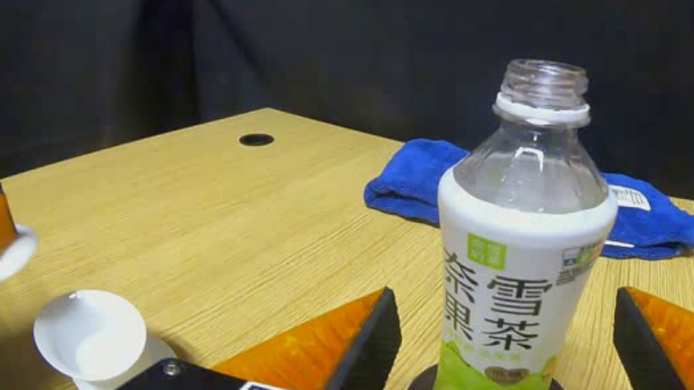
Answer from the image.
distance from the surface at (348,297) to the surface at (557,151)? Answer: approx 22.0 cm
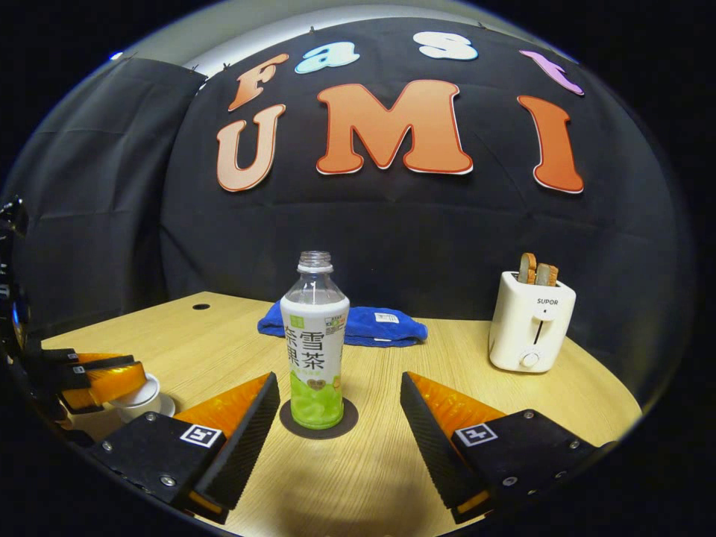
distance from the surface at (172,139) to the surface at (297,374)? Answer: approx 118.3 cm
